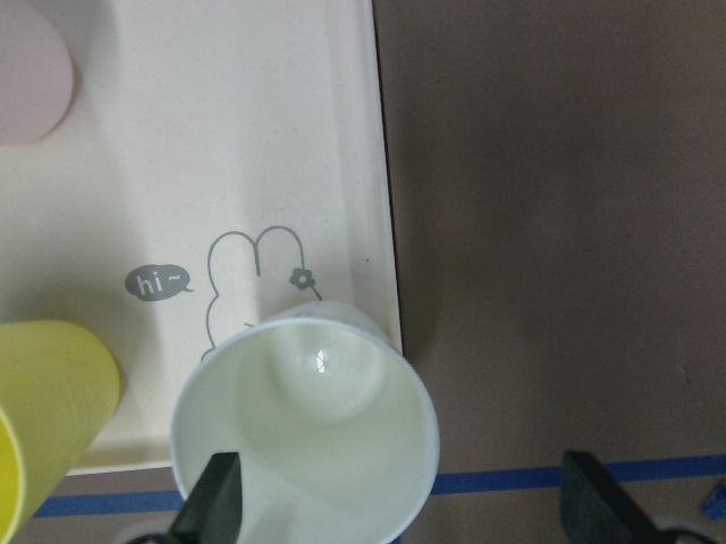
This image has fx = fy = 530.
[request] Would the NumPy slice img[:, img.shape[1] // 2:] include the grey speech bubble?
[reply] no
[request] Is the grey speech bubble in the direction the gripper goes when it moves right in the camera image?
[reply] no
